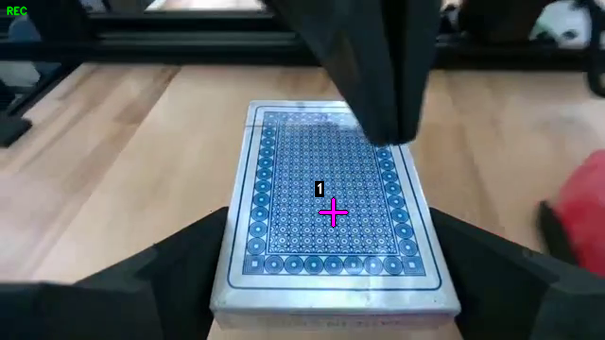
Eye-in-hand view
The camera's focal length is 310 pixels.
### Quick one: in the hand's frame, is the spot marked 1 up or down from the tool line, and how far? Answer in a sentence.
In the eye-in-hand camera, the up/down gap between the gripper's aim and the spot marked 1 is 0.5 cm up.

